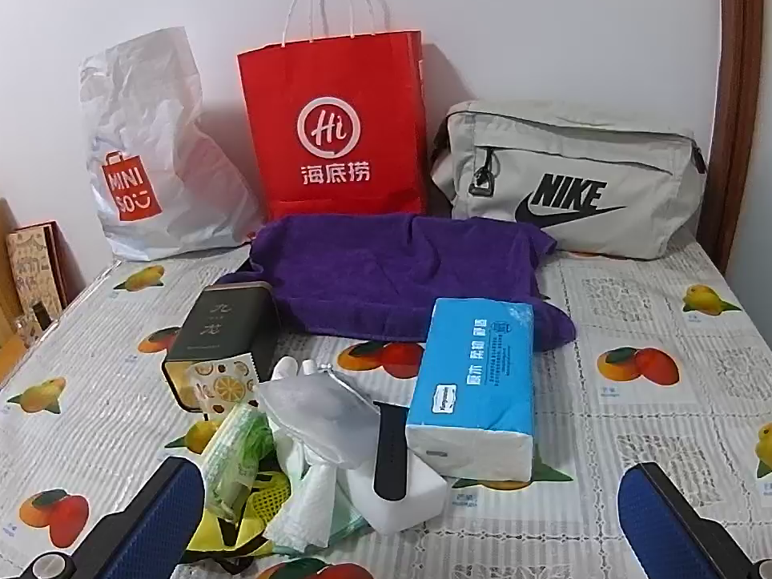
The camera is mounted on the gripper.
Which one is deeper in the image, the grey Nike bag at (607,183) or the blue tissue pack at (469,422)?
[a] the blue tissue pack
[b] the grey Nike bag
[b] the grey Nike bag
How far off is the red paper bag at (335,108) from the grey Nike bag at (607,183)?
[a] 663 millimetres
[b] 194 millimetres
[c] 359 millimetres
[c] 359 millimetres
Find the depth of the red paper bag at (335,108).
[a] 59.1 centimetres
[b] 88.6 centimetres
[a] 59.1 centimetres
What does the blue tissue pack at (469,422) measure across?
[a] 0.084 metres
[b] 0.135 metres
[a] 0.084 metres
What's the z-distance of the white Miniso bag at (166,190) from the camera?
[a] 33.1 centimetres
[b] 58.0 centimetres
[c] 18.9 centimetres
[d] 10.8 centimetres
[b] 58.0 centimetres
